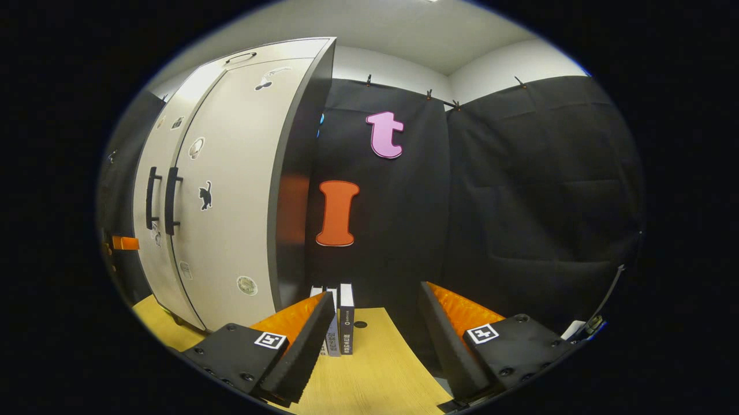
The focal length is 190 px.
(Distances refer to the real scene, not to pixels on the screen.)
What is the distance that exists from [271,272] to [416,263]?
72.6 centimetres

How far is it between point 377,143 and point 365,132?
0.086 metres

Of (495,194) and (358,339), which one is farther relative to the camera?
(495,194)

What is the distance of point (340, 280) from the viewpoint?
0.802 meters

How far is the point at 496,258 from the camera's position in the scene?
0.636 meters

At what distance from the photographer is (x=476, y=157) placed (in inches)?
30.13

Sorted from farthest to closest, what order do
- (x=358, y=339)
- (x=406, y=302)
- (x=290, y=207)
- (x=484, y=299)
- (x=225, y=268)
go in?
(x=406, y=302)
(x=484, y=299)
(x=358, y=339)
(x=290, y=207)
(x=225, y=268)

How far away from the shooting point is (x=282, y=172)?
297 millimetres

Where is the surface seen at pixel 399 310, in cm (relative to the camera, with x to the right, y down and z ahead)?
(15.8, 61.1, 86.4)

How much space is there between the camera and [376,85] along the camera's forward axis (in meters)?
0.813

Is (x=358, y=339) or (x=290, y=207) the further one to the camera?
(x=358, y=339)

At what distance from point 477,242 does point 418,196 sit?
378 mm

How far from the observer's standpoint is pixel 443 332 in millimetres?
74

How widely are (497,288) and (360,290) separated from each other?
0.647 m

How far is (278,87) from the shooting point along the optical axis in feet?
0.871

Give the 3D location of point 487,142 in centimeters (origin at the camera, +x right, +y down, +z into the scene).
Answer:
(57.3, -39.0, 70.7)

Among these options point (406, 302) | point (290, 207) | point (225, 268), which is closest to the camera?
point (225, 268)

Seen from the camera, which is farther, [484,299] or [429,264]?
[429,264]

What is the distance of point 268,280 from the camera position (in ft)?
0.939

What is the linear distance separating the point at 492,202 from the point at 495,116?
1.656ft

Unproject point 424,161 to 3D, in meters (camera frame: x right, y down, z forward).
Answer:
(0.272, -0.291, 0.862)

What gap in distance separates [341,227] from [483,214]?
2.109 ft

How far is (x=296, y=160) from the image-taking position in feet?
1.269
